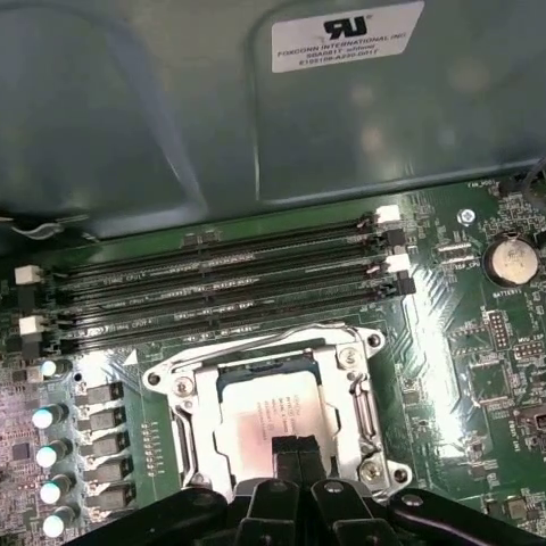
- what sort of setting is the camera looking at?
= it's looking down into a computer case with a motherboard inside.
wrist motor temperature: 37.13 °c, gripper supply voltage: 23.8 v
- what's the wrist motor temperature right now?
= the wrist motor is at 37.13 °c.
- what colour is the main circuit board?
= green
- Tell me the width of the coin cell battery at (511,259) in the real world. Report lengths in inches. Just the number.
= 0.9
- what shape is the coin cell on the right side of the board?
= round, like a flat disc
